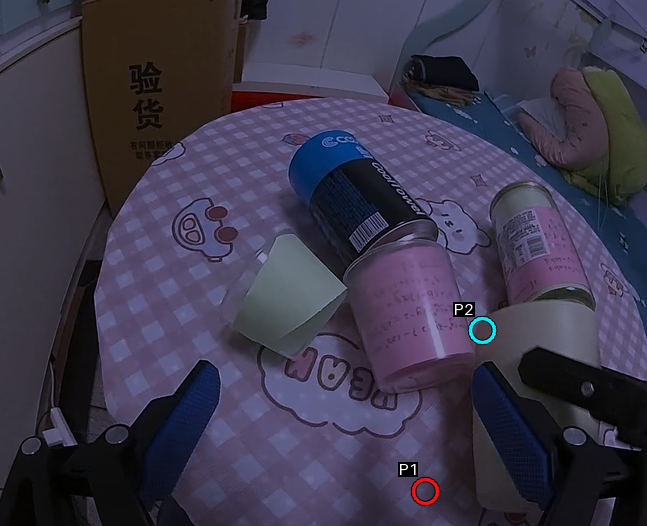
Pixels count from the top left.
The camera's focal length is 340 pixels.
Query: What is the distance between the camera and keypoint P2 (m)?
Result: 0.165
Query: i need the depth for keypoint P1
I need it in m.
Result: 0.146
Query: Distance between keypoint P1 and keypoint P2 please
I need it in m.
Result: 0.094
